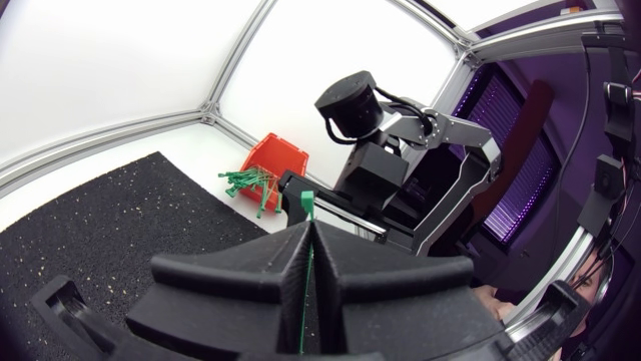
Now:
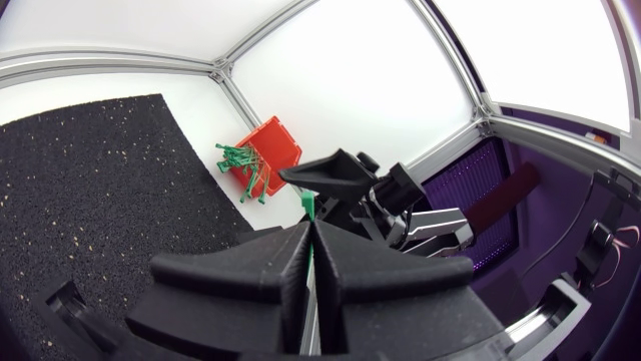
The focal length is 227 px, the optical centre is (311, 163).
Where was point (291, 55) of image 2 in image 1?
[265, 73]
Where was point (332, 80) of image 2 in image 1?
[310, 80]
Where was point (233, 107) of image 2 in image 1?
[233, 141]
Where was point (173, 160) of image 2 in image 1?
[186, 202]
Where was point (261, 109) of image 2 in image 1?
[259, 132]
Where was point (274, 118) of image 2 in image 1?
[271, 135]
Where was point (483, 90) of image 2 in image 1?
[453, 25]
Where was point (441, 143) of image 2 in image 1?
[438, 94]
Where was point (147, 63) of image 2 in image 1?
[138, 130]
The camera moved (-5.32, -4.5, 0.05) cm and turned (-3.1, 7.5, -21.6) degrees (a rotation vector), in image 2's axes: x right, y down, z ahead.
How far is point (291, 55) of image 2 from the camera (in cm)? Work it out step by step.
In image 1: (265, 73)
Lens distortion: too large to triangulate
Depth ≈ 72.1 cm
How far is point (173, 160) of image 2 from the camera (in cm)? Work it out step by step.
In image 1: (186, 202)
Lens distortion: too large to triangulate
Depth ≈ 36.9 cm
